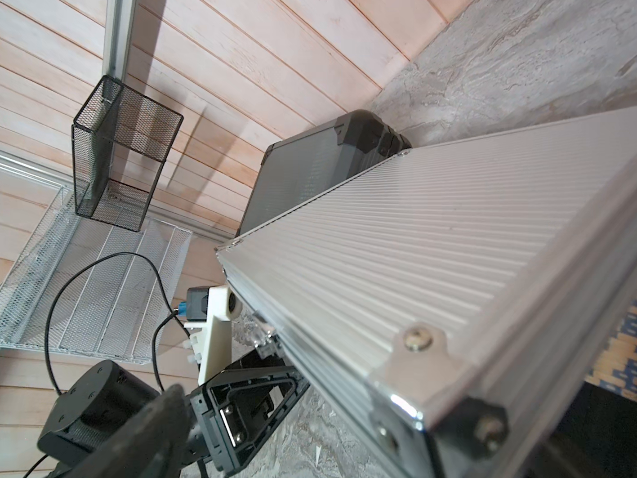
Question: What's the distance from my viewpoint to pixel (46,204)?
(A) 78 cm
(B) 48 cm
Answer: A

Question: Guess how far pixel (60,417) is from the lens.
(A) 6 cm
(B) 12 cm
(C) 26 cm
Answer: C

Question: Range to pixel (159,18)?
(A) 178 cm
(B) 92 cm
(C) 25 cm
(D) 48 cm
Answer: D

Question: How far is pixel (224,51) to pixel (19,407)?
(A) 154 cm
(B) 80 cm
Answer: B

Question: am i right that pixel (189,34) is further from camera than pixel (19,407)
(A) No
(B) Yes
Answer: A

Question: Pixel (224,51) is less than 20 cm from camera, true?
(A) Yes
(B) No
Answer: B

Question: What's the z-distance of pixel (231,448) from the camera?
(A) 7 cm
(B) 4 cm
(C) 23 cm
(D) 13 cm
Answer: C

